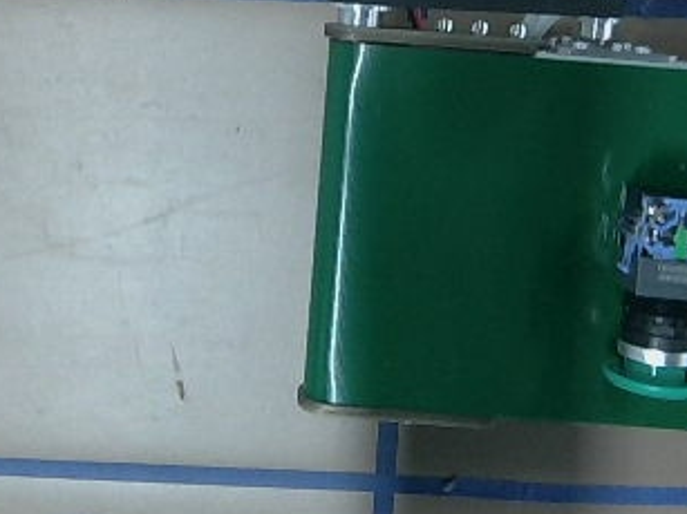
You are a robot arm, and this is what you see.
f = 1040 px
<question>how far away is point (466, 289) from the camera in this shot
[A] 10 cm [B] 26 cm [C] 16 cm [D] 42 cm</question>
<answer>[D] 42 cm</answer>
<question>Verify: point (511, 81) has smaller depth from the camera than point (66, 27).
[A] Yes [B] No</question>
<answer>[A] Yes</answer>
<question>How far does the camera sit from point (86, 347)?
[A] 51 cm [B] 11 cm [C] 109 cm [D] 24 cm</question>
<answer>[A] 51 cm</answer>
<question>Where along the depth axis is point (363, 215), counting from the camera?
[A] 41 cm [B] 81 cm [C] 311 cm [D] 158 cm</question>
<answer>[A] 41 cm</answer>
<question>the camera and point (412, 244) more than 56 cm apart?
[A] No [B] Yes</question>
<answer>[A] No</answer>
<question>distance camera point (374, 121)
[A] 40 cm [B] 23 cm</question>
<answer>[A] 40 cm</answer>
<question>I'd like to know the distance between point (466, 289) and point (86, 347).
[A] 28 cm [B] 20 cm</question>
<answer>[B] 20 cm</answer>
